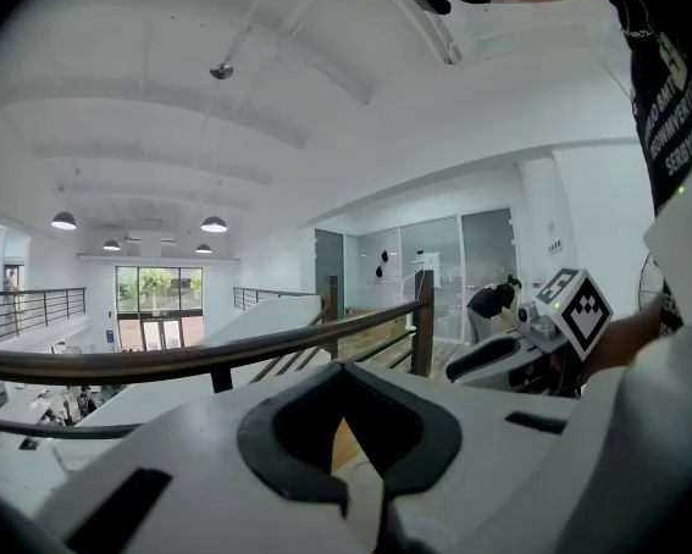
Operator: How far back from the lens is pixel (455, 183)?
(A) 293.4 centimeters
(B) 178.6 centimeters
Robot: A
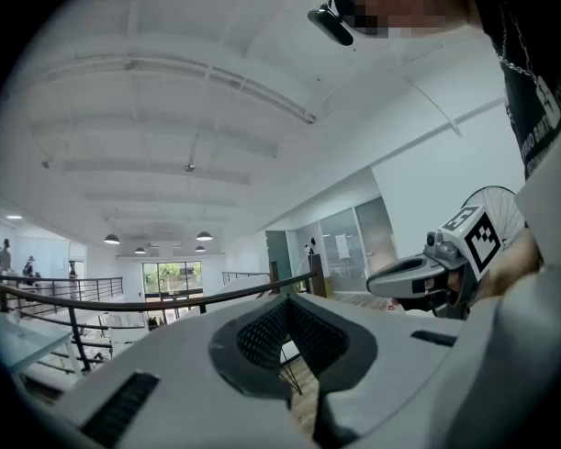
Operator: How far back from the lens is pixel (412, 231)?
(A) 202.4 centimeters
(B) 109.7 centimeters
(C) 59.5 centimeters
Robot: B
